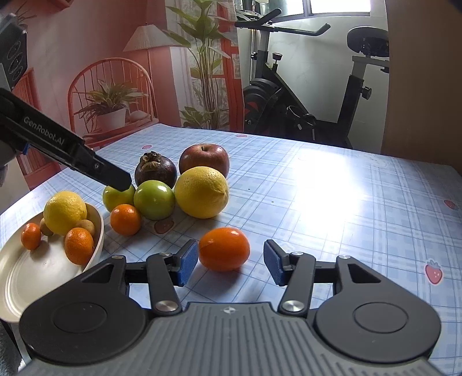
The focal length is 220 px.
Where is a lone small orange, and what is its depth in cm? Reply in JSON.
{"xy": [224, 248], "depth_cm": 16.3}
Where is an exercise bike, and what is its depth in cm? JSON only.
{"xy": [285, 94], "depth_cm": 102.0}
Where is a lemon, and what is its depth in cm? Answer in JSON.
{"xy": [65, 212], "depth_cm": 19.5}
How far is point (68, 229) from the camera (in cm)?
20.1
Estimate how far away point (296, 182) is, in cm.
28.7
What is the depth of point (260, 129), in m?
1.251
